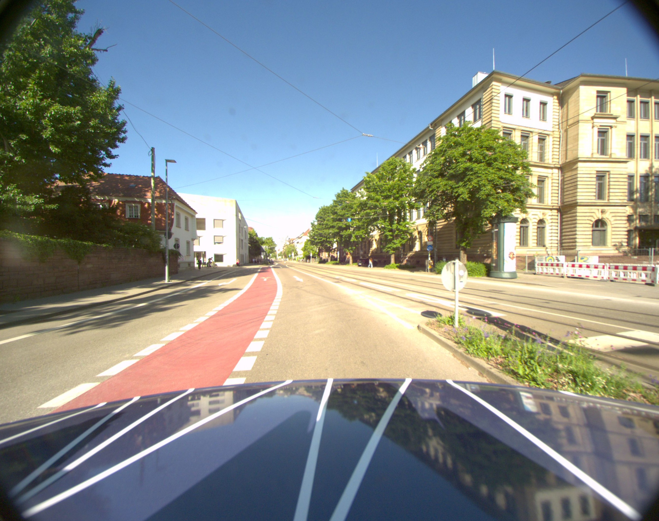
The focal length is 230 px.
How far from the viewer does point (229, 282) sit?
17250mm

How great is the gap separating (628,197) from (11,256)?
157 ft

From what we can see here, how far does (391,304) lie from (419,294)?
2.72m

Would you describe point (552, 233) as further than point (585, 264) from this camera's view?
Yes

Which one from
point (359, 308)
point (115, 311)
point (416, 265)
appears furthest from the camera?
point (416, 265)

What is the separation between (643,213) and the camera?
980 inches

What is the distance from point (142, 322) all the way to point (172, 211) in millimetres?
22296

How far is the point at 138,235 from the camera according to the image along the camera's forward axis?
17330 mm

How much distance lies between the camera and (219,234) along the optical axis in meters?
46.3

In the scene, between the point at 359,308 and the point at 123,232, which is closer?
the point at 359,308

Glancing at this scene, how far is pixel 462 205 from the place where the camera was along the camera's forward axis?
61.3 feet

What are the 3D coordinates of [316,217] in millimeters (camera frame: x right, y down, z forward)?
(-3853, -11936, 60424)

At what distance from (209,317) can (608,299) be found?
14.9 m

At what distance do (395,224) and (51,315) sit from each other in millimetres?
28537

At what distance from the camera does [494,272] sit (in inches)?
667

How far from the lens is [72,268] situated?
11.1 metres

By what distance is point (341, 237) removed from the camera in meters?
49.1

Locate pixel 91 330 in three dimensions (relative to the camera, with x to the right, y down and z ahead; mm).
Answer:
(-6377, 1777, 6159)

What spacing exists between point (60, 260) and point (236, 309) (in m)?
9.49

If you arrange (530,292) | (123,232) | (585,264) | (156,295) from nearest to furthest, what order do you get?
(530,292) < (156,295) < (123,232) < (585,264)

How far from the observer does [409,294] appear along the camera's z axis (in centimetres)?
1030

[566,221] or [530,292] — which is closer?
[530,292]

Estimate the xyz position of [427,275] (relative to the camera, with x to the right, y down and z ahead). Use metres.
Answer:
(9.29, 1.15, 22.28)
